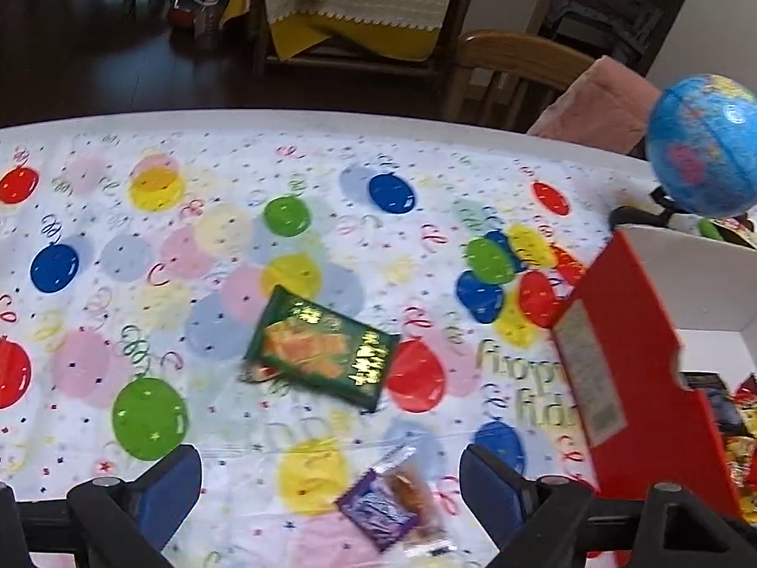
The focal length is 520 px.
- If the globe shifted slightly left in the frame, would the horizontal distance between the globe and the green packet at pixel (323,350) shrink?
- yes
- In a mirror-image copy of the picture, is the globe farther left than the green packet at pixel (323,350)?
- yes
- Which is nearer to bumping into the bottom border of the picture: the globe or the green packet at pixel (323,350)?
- the green packet
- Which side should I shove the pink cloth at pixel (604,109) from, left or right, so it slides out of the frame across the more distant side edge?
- right
